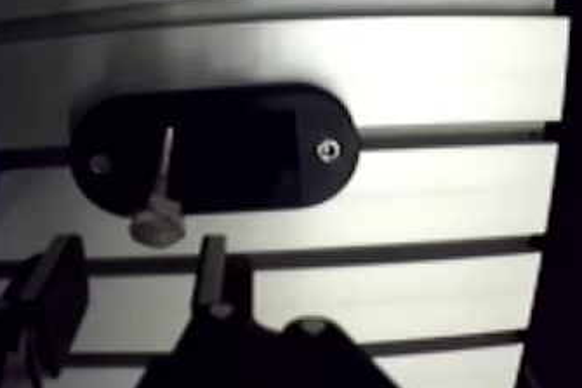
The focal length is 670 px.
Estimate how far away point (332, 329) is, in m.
0.129
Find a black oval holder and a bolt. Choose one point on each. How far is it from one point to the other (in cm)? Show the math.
Black oval holder: pixel (264, 150), depth ≈ 22.4 cm
Bolt: pixel (325, 148), depth ≈ 23.0 cm
Difference across the image ≈ 2.1 cm
Depth difference = 23.0 − 22.4 = 0.6 cm
Straight-line distance = √(difference across the image² + depth difference²) = √(2.1² + 0.6²) = 2.2 cm
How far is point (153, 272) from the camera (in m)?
0.270
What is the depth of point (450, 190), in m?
0.251
